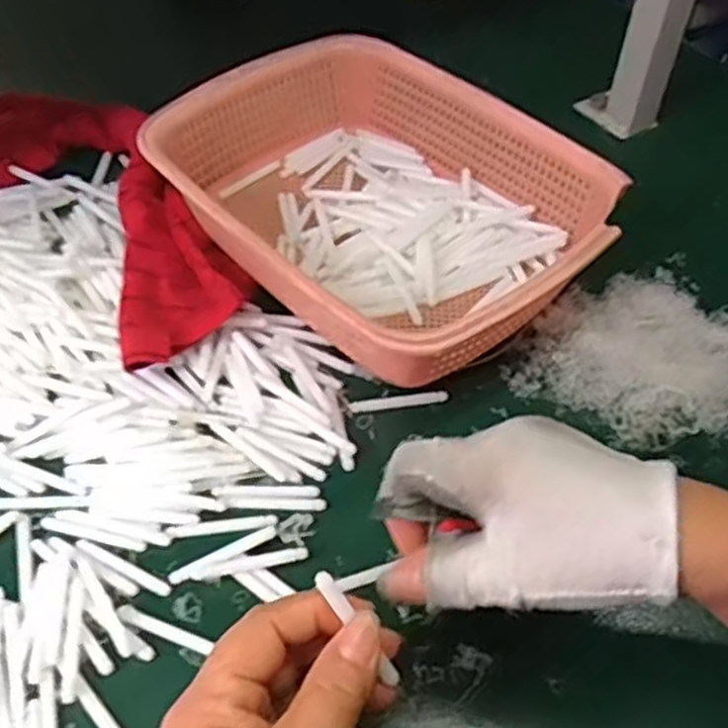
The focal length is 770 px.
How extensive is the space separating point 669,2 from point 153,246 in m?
0.397

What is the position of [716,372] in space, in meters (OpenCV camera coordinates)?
(0.212, 0.005, 0.462)

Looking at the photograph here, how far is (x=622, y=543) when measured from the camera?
0.928ft

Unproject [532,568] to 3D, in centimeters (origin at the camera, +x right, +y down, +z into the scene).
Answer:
(6.3, 7.7, 28.9)

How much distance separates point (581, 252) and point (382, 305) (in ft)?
0.429

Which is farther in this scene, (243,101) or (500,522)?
(243,101)

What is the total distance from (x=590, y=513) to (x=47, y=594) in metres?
0.273

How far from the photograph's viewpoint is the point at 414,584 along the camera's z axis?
31.3 centimetres

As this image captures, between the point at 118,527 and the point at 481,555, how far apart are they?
212 millimetres

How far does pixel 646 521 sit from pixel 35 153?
0.533 m

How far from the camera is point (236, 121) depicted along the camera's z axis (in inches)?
22.49

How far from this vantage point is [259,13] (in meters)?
0.918

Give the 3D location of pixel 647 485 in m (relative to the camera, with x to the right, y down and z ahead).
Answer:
(0.107, 0.046, 0.290)

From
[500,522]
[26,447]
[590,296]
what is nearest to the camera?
[500,522]

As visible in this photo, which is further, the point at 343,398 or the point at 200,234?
the point at 200,234

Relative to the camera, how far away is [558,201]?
0.529 m

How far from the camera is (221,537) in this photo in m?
0.411

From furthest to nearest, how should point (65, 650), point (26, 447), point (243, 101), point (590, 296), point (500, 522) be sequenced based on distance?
point (243, 101)
point (590, 296)
point (26, 447)
point (65, 650)
point (500, 522)

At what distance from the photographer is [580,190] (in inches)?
20.09

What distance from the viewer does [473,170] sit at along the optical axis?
0.576 meters

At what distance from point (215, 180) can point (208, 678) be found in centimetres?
40.1

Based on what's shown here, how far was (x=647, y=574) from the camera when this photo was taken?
0.281 m
